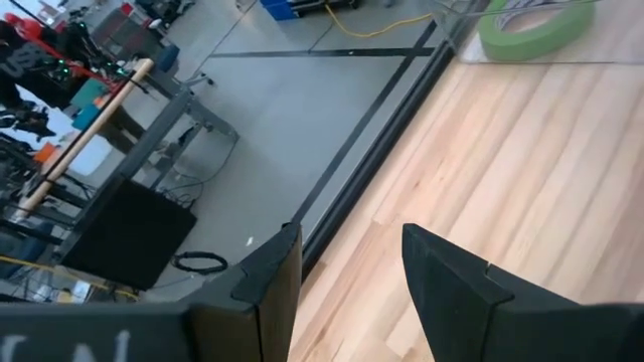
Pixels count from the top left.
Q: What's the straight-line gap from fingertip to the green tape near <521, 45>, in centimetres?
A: 39.8 cm
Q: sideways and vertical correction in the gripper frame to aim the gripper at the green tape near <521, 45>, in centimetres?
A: right: 22.3 cm / up: 7.9 cm
